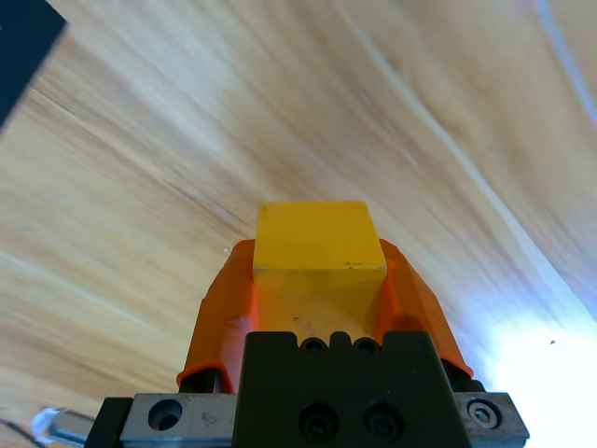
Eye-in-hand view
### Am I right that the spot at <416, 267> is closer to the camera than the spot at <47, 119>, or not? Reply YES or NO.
NO

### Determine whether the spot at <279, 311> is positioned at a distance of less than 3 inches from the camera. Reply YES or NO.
NO

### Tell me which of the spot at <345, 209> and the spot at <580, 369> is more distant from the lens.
the spot at <580, 369>

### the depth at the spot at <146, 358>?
around 10.4 inches

